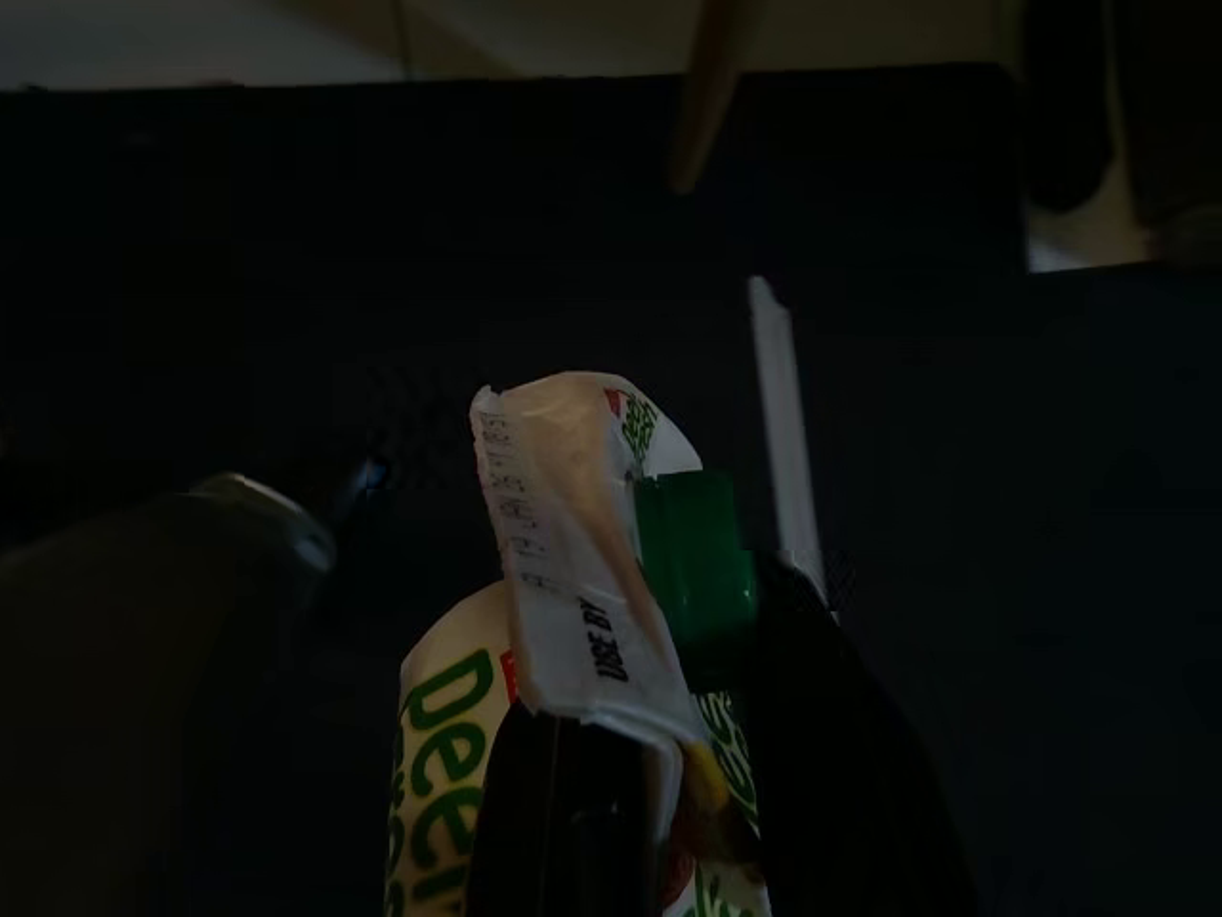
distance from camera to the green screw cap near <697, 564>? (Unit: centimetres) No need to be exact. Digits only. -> 8
